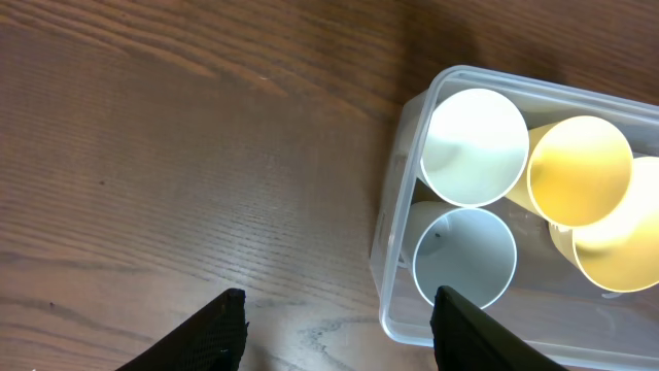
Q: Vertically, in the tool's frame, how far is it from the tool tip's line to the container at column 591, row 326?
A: 21.8 centimeters down
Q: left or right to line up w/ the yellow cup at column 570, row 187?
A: Right
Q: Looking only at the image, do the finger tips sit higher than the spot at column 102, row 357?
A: Yes
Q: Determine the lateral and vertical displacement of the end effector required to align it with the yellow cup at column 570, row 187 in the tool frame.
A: 18.5 centimeters right, then 4.1 centimeters down
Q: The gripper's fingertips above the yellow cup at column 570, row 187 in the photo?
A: No
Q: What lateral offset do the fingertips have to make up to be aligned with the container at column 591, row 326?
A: 27.8 centimeters right
